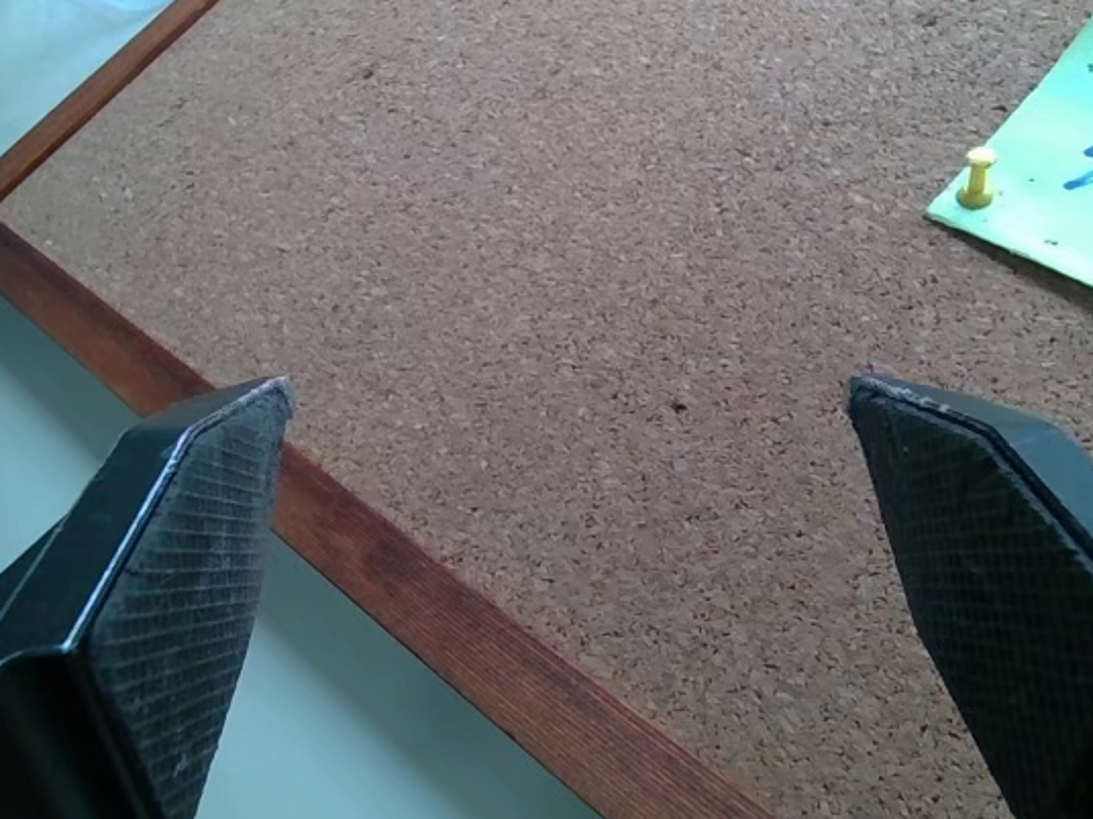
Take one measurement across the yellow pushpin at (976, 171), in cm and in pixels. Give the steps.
Real size ≈ 1.3 cm
Endpoints: (973, 209), (979, 148)
Size in pixels = √((979 - 973)² + (209 - 148)²) = 61 px
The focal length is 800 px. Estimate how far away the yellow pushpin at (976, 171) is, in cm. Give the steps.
Distance from the camera = focal length × real size / size in pixels = 800 × 1.3 / 61 = 17.0 cm
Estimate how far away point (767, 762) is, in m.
0.135
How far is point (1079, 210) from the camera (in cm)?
17.0
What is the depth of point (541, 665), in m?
0.150
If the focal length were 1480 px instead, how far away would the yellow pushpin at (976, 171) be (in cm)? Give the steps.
Distance from the camera = focal length × real size / size in pixels = 1480 × 1.3 / 61 = 31.5 cm
